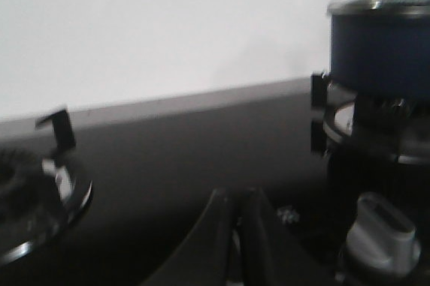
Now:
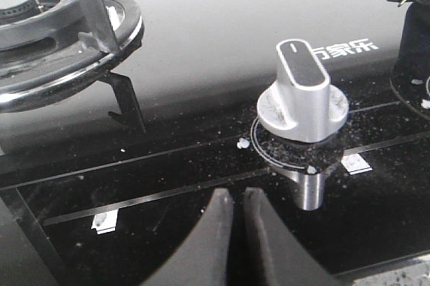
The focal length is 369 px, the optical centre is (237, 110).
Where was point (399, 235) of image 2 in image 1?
out of view
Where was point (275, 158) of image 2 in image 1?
out of view
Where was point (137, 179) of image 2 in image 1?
out of view
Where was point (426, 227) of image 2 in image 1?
out of view
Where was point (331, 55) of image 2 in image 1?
hidden
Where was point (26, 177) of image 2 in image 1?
out of view
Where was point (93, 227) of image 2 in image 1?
out of view
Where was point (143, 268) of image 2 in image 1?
out of view
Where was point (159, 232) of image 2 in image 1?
out of view
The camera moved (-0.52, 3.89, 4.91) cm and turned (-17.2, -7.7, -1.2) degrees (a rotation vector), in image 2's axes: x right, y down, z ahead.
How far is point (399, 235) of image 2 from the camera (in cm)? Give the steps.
In image 1: out of view, so can't triangulate
Depth ≈ 13.9 cm
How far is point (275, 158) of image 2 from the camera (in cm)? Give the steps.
In image 1: out of view, so can't triangulate
Depth ≈ 17.7 cm
